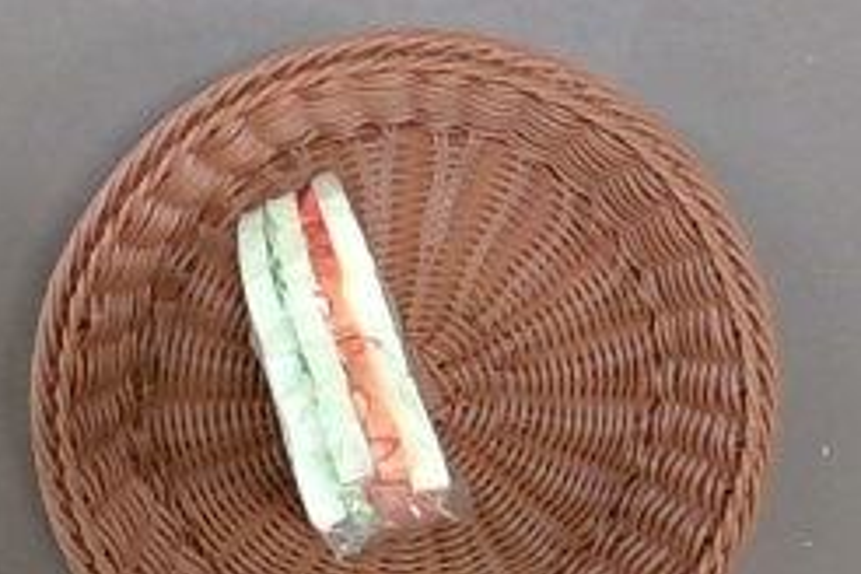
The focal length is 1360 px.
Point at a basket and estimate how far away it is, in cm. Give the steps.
Pixel: (603, 502)
Edge pixels: (33, 395), (775, 395)
Span in pixels = 775 - 33 = 742 px
Real span ~ 29.1 cm
Distance = focal length * real span / span in pixels = 1360 * 29.1 / 742 = 53.3 cm
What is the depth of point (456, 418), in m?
0.565
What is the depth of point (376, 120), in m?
0.551
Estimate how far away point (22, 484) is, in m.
0.587
